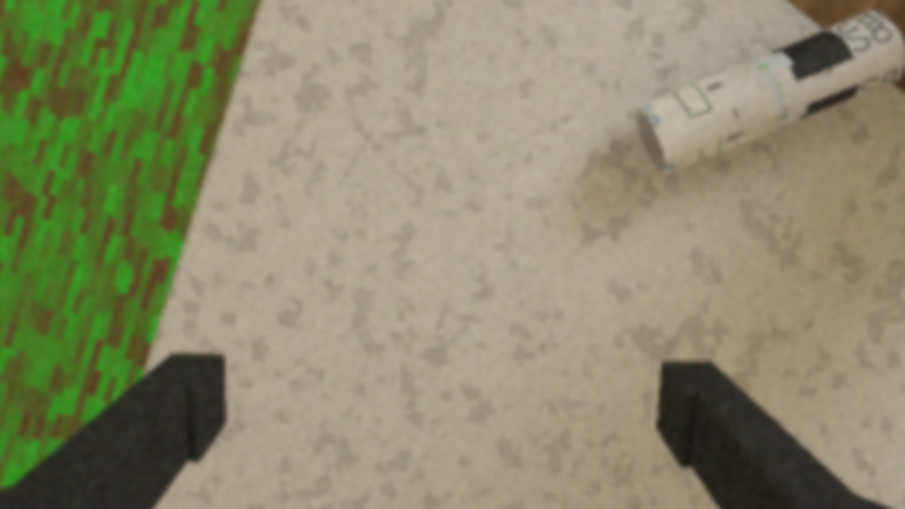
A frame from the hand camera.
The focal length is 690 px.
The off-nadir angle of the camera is 7°.
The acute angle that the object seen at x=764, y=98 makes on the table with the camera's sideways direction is 23°.
